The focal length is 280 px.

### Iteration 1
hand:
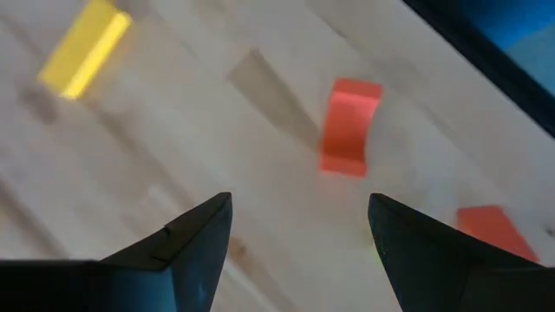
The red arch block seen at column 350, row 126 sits 0.197 m from the camera.

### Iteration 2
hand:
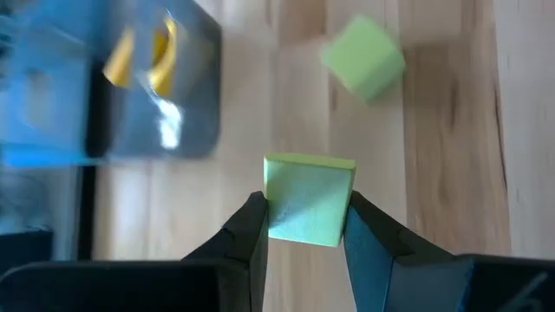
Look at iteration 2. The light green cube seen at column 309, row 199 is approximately 0.028 m in width.
